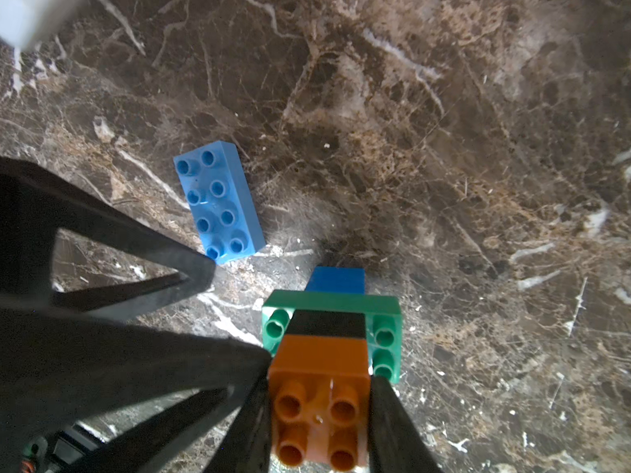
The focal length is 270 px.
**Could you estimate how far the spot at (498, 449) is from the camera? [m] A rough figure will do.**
0.18 meters

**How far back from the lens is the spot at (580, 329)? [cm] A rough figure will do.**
16 centimeters

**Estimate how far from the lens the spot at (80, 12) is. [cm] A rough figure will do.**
17 centimeters

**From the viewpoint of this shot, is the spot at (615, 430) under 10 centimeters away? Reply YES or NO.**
NO

